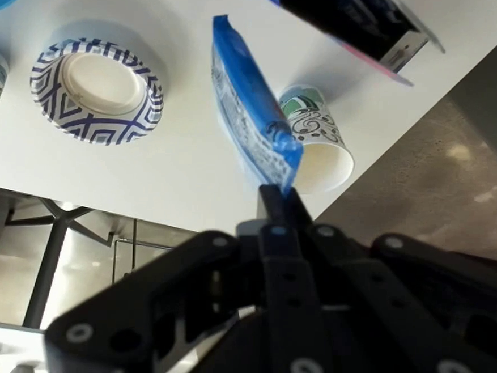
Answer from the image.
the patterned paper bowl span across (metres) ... 0.147
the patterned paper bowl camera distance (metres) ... 0.533
